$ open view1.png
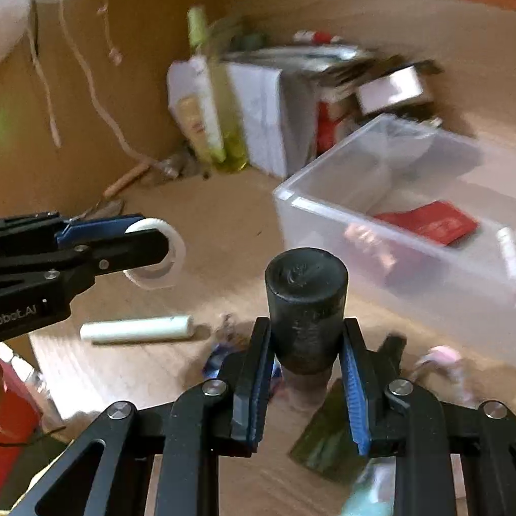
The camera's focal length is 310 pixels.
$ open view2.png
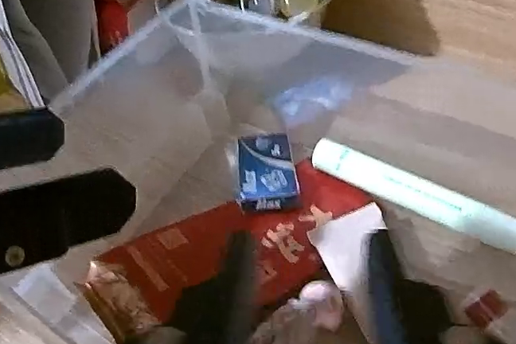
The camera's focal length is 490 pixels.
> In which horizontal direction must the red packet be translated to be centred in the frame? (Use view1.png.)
left
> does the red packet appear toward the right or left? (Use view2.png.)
left
